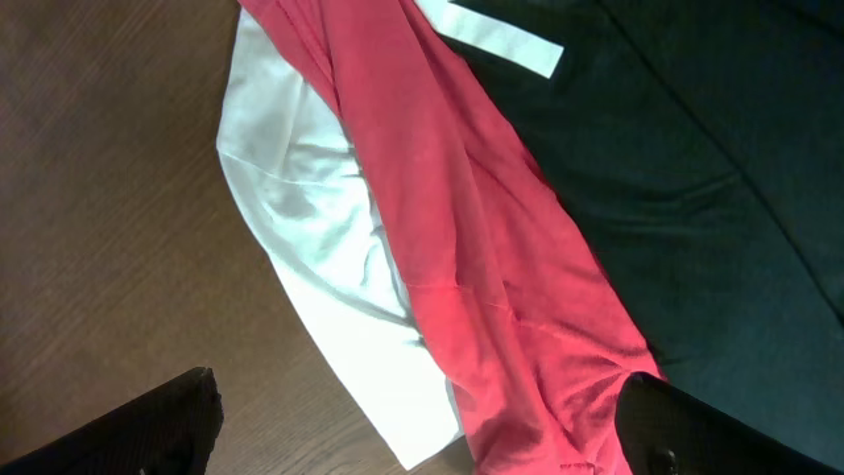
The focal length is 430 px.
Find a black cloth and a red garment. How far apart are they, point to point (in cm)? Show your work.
Black cloth: pixel (678, 127), depth ≈ 19.8 cm
Red garment: pixel (534, 342), depth ≈ 22.6 cm
Offset across the image ≈ 12.3 cm
Depth offset = 22.6 − 19.8 = 2.8 cm
Distance = √(offset across the image² + depth offset²) = √(12.3² + 2.8²) = 12.6 cm
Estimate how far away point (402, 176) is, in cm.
21.9
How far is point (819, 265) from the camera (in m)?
0.196
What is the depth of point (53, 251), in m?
0.268
